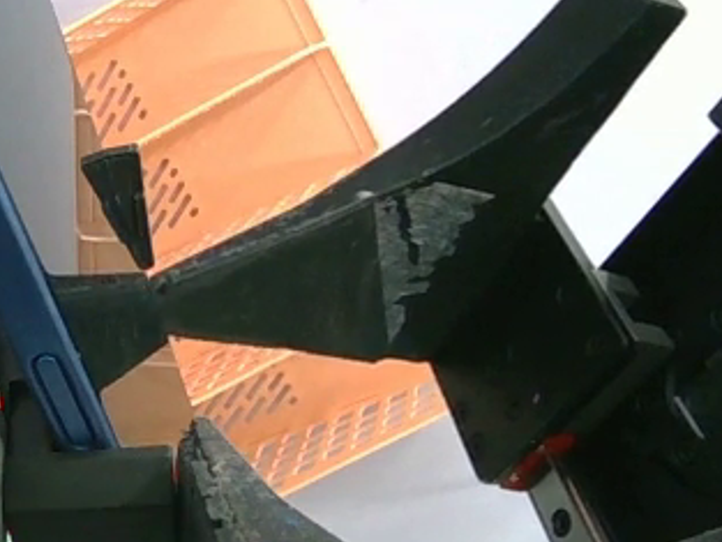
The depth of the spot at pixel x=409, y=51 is 70 centimeters.
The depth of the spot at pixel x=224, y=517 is 10 centimeters.
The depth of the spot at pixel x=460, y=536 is 81 centimeters.
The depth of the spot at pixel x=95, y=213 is 17 centimeters.
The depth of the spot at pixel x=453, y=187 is 22 centimeters.
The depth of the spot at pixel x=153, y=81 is 70 centimeters.
